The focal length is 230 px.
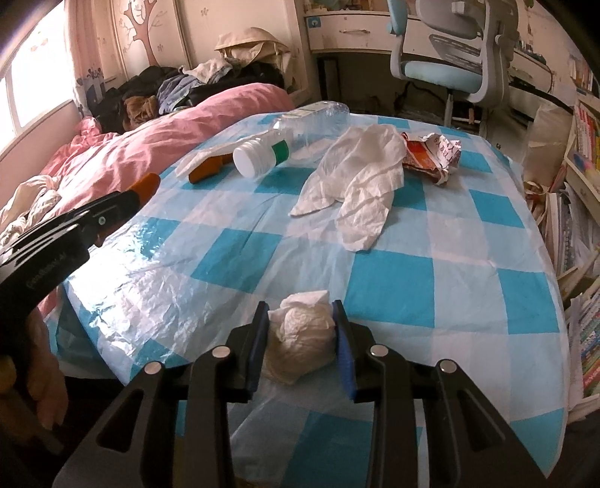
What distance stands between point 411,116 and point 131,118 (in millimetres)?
1486

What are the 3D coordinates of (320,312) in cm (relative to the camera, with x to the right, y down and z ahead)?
(0.9, 2.7, 10.1)

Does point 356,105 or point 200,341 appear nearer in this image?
point 200,341

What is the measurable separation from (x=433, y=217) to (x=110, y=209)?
0.786 feet

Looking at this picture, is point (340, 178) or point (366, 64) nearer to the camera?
point (340, 178)

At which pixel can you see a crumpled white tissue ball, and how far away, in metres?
[303,330], 0.093 metres

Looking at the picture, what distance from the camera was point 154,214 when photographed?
0.228m

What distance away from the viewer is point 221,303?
0.460ft

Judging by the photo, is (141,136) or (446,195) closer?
(446,195)

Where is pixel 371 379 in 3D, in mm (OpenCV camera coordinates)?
(23, 41, 64)

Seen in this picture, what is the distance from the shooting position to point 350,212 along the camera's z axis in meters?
0.178

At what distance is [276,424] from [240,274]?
0.100 metres

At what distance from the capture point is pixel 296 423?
3.40 inches

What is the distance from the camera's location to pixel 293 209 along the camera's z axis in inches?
7.74

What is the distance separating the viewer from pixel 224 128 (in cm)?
41.5

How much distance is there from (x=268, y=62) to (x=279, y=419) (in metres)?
1.086

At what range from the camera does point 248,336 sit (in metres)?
0.084

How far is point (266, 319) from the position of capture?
0.101m
